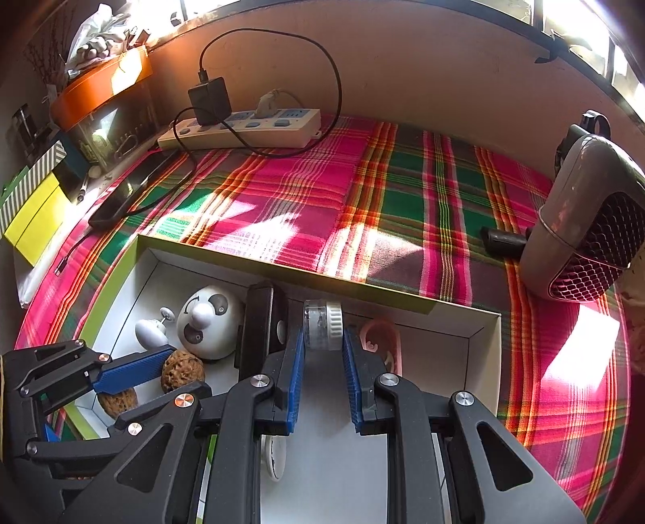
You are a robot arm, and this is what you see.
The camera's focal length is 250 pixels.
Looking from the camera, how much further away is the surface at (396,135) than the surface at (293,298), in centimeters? 13.1 cm
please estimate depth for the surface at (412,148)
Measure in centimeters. 25.6 cm
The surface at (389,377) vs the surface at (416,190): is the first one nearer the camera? Yes
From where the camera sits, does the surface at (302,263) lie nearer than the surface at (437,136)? Yes
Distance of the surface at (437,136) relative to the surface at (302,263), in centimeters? 27.4 cm
